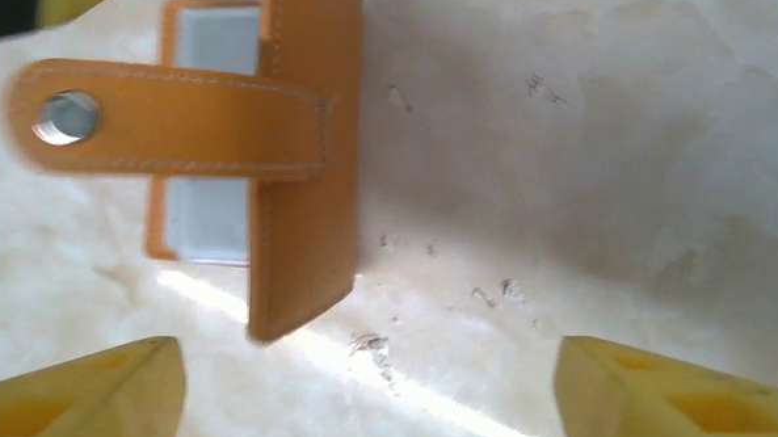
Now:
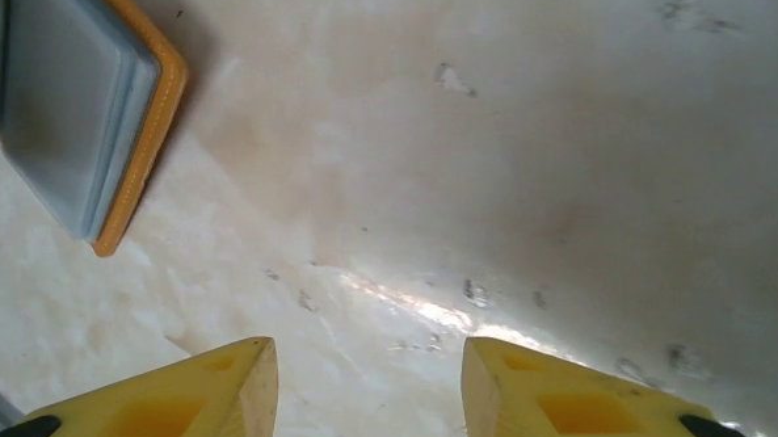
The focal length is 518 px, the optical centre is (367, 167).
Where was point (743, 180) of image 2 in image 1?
[555, 187]
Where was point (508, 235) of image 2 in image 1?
[416, 206]
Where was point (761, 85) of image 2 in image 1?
[571, 136]
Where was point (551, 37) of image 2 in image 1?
[464, 83]
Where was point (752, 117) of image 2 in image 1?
[564, 153]
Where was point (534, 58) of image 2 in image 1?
[452, 94]
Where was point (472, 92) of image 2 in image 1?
[409, 108]
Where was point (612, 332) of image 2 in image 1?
[471, 272]
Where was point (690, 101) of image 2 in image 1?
[535, 138]
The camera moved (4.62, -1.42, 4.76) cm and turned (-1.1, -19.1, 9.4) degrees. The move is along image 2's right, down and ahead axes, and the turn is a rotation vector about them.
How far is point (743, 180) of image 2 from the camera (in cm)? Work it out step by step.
In image 1: (555, 187)
Lens distortion: small
With the camera's turn undone = (555, 187) rotated by (1.1, 19.1, -9.4) degrees = (786, 126)
Parallax in y = 126 - 180 = -54 px
Pixels from centre = 126 - 167 = -41 px
Depth = (focal length * move down - pixels from centre * move ahead) / parallax = (518 * (-1.42) - (-41) * 4.76) / (-54) = (-735.56 - (-195.16)) / (-54) = -540.4 / (-54) = 10.0 cm
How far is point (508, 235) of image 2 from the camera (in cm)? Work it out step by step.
In image 1: (416, 206)
Lens distortion: small
With the camera's turn undone = (416, 206) rotated by (1.1, 19.1, -9.4) degrees = (608, 175)
Parallax in x = 608 - 508 = 100 px
Pixels from centre = 608 - 367 = 241 px
Depth = (focal length * move right - pixels from centre * move ahead) / parallax = (518 * 4.62 - 241 * 4.76) / 100 = (2393.16 - 1147.16) / 100 = 1246 / 100 = 12.5 cm
